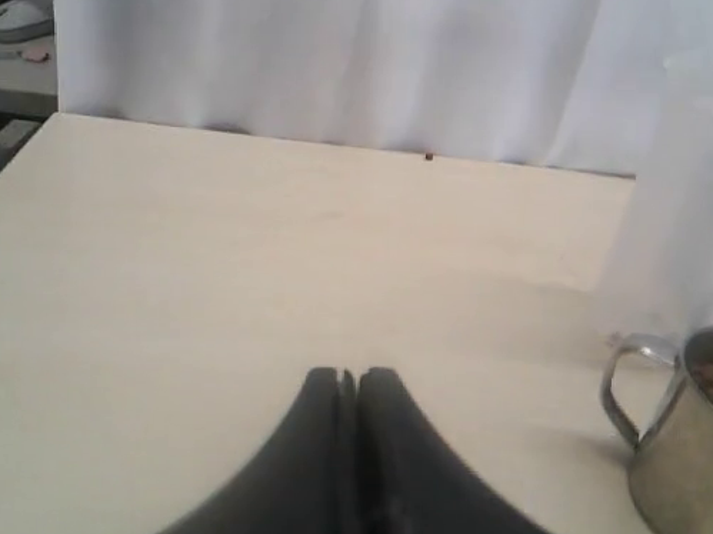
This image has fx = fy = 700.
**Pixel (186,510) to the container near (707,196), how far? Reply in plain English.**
Measured in 3D, the distance from pixel (186,510) to the container near (707,196) is 30.0 centimeters.

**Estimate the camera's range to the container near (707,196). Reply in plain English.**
From where the picture was taken, the container near (707,196) is about 36.7 centimeters away.

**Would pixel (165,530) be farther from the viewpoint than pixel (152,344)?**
No

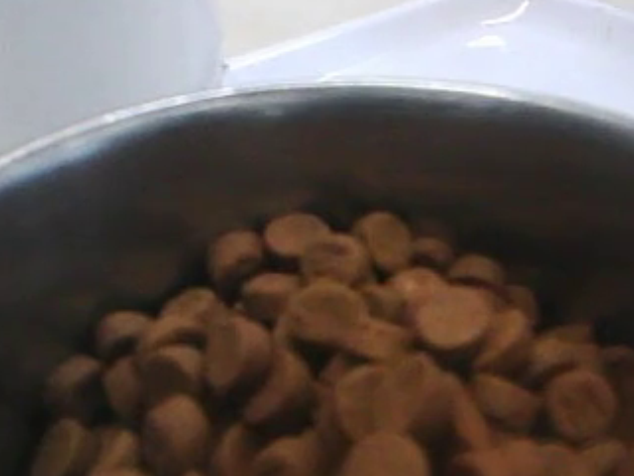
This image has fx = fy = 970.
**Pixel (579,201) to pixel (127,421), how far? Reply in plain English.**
Measured in 3D, the distance from pixel (579,201) to pixel (127,421) is 5.6 centimeters.

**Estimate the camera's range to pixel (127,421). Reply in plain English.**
From where the picture was taken, pixel (127,421) is about 10.0 centimeters away.

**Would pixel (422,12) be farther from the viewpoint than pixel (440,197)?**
Yes

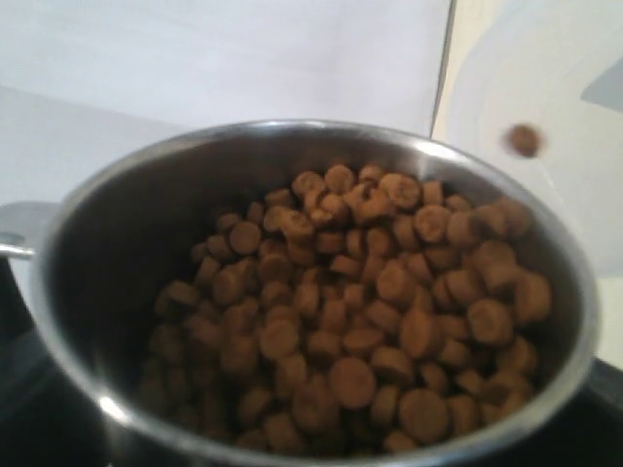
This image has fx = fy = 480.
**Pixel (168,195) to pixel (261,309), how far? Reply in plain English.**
Measured in 3D, the distance from pixel (168,195) to pixel (261,309) is 3.5 centimeters.

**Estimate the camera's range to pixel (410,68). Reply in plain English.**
From where the picture was taken, pixel (410,68) is about 37.6 centimeters away.

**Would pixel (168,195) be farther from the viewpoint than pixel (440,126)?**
No

